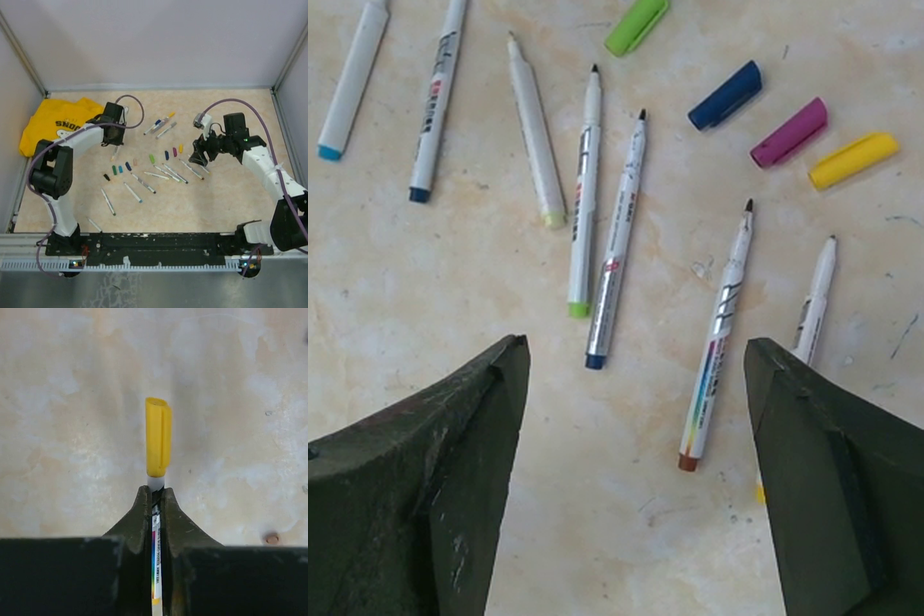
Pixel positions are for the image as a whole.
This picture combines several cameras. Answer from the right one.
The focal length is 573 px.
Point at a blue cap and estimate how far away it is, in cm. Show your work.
Pixel: (725, 95)
Endpoints: (696, 126), (760, 71)
Span in pixels = sqrt((760 - 696)^2 + (126 - 71)^2) = 84 px
Physical span: about 4.1 cm
Depth = focal length * physical span / span in pixels = 573 * 4.1 / 84 = 28.0 cm
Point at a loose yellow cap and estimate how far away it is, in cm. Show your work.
Pixel: (853, 159)
Endpoints: (809, 180), (894, 137)
Span in pixels = sqrt((894 - 809)^2 + (180 - 137)^2) = 95 px
Physical span: about 4.3 cm
Depth = focal length * physical span / span in pixels = 573 * 4.3 / 95 = 25.9 cm
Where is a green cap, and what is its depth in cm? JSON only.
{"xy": [639, 18], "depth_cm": 29.6}
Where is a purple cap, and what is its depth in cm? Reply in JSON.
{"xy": [790, 131], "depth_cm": 27.6}
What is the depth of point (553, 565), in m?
0.289
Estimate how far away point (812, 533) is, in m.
0.094
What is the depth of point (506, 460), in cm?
12.5
